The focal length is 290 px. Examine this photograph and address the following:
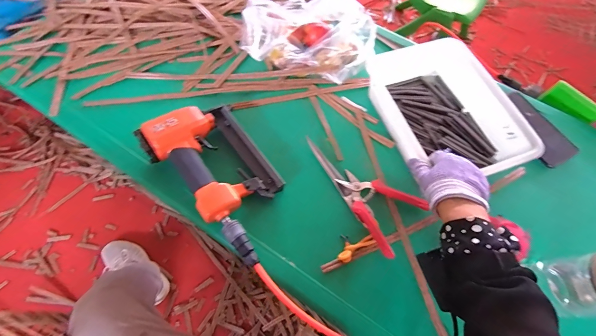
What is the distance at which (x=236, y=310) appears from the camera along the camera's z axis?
81.4 centimetres

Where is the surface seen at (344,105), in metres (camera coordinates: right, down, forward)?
(0.091, -0.121, 0.562)

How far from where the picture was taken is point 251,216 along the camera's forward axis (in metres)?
0.479

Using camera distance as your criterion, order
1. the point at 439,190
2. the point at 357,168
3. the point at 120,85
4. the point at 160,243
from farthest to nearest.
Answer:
1. the point at 160,243
2. the point at 120,85
3. the point at 357,168
4. the point at 439,190

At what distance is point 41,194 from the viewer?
3.048 ft

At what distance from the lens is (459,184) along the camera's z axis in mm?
354

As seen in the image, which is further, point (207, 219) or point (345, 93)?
point (345, 93)

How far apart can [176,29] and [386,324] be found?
67.3cm

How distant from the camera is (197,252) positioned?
0.877m

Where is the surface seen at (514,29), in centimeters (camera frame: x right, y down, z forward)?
(105.9, -67.6, 141.0)

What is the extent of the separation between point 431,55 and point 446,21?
0.650 metres

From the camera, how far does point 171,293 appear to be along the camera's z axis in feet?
2.700

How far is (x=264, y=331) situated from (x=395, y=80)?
70.7 centimetres

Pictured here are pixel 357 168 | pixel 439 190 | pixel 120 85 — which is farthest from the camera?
pixel 120 85

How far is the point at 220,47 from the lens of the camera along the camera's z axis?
590 millimetres

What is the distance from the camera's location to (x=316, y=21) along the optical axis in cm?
57.3

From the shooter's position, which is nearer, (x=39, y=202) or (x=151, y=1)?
(x=151, y=1)

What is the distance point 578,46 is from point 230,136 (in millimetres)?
1730

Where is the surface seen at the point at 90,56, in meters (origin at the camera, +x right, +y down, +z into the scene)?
(-0.412, -0.220, 0.574)

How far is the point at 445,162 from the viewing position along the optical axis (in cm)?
37.8

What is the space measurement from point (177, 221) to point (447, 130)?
787 millimetres

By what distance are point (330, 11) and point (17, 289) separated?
43.62 inches
